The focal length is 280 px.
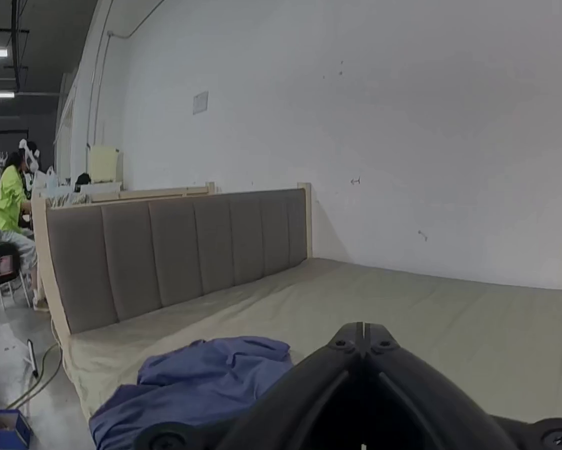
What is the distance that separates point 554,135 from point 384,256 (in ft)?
2.946

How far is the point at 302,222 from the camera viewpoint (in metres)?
1.426

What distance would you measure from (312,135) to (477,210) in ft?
2.902

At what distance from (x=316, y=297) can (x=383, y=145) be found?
2.354ft

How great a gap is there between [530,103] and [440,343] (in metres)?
0.927

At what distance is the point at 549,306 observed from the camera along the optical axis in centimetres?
60.1

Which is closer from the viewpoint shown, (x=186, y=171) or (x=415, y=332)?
(x=415, y=332)

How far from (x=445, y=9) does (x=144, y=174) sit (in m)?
3.184

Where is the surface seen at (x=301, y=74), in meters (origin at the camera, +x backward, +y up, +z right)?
(-1.422, 0.818, 0.078)

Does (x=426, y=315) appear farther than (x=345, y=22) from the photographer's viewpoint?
No

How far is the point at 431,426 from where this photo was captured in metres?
0.050

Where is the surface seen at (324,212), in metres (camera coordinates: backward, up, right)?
(-1.434, 0.062, 0.221)

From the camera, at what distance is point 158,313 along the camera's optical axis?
2.824 ft

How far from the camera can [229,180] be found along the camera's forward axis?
193.6 cm

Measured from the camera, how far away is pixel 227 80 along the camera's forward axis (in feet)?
6.089

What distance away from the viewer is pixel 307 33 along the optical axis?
1.362m

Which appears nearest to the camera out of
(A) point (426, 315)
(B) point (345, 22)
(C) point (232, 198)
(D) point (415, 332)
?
(D) point (415, 332)

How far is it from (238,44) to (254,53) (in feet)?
0.738

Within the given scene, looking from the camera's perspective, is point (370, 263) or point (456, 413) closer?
point (456, 413)

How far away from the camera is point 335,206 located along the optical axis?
1.380 m

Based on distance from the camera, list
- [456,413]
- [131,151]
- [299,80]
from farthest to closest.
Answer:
[131,151], [299,80], [456,413]

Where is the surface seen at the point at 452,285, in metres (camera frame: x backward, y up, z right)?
(-0.921, -0.243, 0.632)

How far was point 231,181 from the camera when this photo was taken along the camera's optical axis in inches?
75.71
